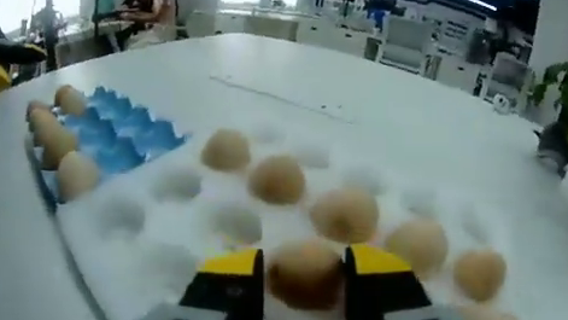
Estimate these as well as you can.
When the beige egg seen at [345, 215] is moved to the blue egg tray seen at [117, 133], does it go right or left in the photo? left
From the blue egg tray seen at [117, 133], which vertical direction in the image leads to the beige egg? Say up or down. down
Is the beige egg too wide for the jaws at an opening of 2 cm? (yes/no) Yes
